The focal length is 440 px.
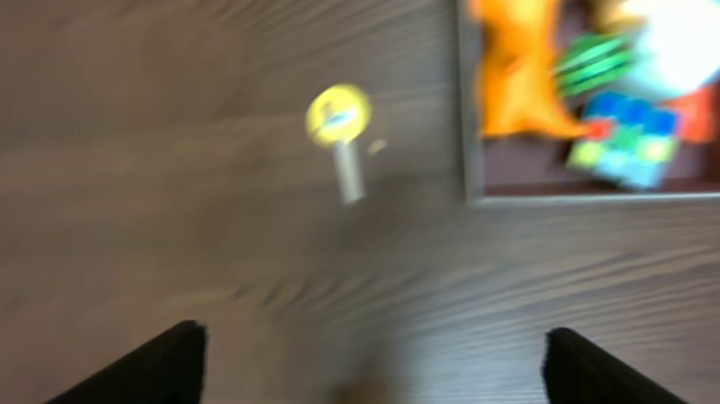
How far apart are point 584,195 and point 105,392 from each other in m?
0.291

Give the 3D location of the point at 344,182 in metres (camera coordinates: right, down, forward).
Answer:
(-0.014, -0.018, 0.401)

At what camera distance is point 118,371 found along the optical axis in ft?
0.235

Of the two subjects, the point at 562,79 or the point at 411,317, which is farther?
the point at 411,317

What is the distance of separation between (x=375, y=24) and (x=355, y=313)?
0.870 feet

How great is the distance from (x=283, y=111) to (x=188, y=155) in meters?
0.106

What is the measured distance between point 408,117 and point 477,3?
4.30 inches

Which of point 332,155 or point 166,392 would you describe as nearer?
point 166,392

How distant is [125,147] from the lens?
43.7cm

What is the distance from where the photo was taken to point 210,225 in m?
0.431

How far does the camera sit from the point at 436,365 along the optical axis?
1.344 ft

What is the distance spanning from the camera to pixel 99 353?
47.7cm

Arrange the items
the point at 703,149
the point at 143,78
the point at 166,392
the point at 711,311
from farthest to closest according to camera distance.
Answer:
the point at 143,78, the point at 711,311, the point at 703,149, the point at 166,392

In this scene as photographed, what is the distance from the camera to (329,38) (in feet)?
1.260

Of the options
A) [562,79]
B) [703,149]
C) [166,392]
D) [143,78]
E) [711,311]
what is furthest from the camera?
[143,78]

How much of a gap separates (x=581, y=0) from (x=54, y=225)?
54.8 cm

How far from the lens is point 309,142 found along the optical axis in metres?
0.401

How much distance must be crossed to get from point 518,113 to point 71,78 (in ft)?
1.397

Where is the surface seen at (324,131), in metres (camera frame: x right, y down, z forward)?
(-0.031, -0.063, 0.387)

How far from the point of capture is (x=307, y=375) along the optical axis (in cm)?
43.5

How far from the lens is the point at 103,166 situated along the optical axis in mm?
444

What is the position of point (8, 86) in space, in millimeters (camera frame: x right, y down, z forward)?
(-359, -119, 451)
